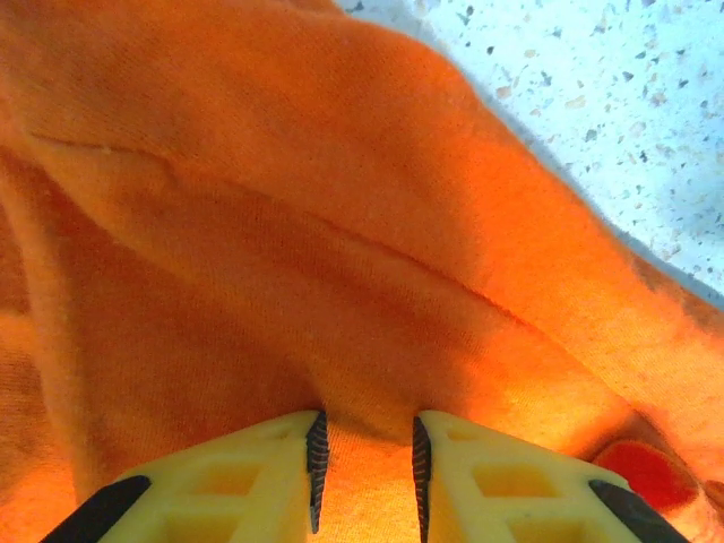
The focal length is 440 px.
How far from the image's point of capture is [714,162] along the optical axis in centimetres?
11.3

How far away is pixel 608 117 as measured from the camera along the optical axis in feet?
0.330

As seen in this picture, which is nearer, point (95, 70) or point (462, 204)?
point (95, 70)

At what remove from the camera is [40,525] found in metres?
0.081

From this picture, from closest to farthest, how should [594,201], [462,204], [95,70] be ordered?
[95,70], [462,204], [594,201]

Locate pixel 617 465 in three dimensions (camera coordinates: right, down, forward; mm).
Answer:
(64, 49, 109)

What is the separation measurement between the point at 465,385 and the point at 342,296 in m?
0.035

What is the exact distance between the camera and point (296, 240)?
0.077 meters

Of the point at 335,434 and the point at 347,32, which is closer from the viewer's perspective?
the point at 347,32

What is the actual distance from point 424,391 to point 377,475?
0.021m

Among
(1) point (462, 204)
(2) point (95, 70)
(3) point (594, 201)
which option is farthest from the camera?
(3) point (594, 201)

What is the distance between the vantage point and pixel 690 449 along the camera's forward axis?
0.406 feet

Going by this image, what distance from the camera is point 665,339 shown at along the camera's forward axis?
0.345ft

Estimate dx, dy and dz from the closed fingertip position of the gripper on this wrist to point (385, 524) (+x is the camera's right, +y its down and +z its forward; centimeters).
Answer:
(0.4, 2.3, 0.6)

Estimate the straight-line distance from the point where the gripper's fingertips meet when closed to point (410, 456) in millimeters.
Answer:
11

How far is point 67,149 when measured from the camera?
0.212 feet

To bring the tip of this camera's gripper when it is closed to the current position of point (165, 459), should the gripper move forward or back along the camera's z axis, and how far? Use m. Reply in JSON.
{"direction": "back", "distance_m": 0.025}

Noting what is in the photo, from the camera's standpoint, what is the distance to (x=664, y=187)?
110 mm

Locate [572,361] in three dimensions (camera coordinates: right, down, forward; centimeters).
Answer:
(4.9, 2.1, 10.2)

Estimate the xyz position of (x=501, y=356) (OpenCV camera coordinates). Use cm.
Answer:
(3.0, 1.9, 9.5)

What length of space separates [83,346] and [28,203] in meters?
0.024

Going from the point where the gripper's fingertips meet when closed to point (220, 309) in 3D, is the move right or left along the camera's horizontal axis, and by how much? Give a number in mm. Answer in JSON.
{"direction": "left", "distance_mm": 26}

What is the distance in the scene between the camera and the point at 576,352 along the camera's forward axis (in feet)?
0.332

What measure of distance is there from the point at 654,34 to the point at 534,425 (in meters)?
0.094

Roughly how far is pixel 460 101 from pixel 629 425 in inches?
3.78

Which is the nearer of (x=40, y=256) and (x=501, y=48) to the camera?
(x=40, y=256)

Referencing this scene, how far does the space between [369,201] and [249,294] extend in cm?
2.6
